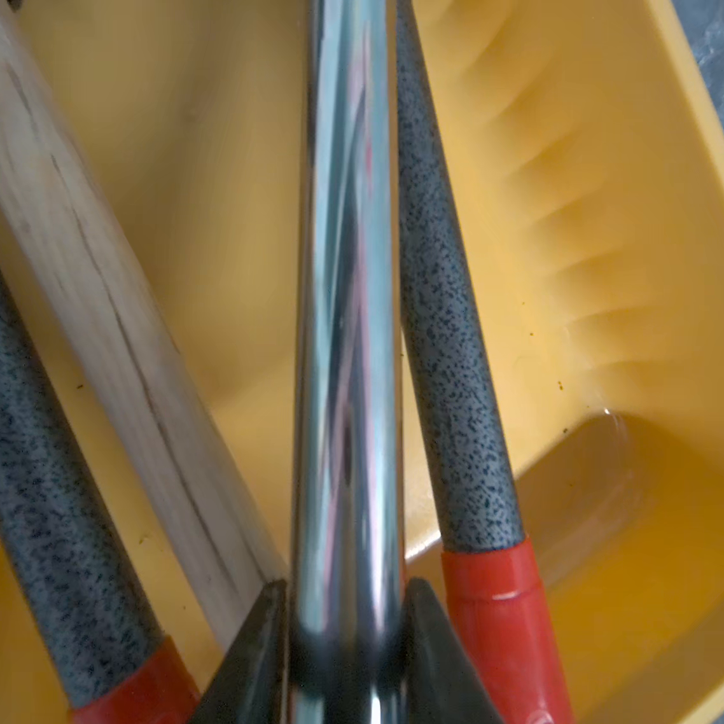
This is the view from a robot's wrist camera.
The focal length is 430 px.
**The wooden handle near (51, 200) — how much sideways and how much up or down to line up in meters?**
0.079 meters left, 0.075 meters up

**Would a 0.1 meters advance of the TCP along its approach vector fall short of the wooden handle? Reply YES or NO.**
NO

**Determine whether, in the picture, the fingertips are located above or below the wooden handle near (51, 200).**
below

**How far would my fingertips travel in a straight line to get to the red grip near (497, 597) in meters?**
0.041 meters

